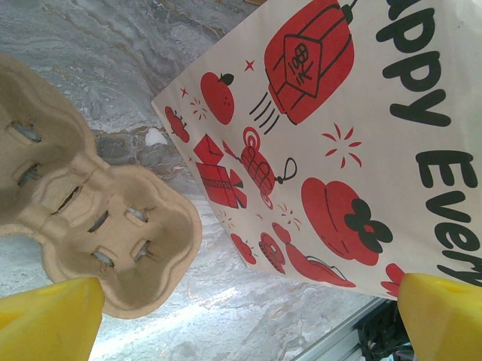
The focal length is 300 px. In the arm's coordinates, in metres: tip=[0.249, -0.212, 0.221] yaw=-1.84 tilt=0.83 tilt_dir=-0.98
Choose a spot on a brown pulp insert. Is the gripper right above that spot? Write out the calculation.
Brown pulp insert: pixel (106, 222)
Where the gripper would land: (117, 249)
Gap right in the image ~ -0.010 m
Gap up in the image ~ 0.023 m
Image right, in the arm's axes = (cos(yaw), sin(yaw)) = (cos(-1.84), sin(-1.84)) = (-0.266, -0.964)
Image up, in the arm's axes = (-sin(yaw), cos(yaw)) = (0.964, -0.266)
Move = gap right * image right + gap up * image up = -0.010 * (-0.266, -0.964) + 0.023 * (0.964, -0.266) = (0.025, 0.004) m
Target = tip + move = (0.249, -0.212) + (0.025, 0.004) = (0.274, -0.208) m
Distance to move = sqrt(0.025**2 + 0.004**2) = 0.025 m
Lined up (within 0.02 m)? 0.025 >= 0.02, so no
